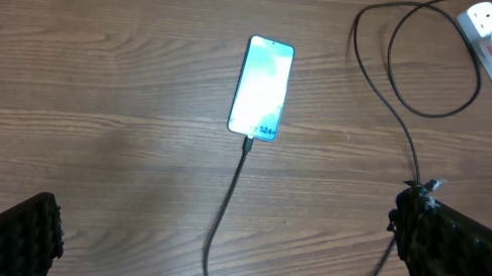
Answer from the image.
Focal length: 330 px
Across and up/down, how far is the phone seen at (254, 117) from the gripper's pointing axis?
Move the gripper 5.5 cm right and 18.2 cm down.

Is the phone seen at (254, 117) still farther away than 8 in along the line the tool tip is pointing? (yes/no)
yes

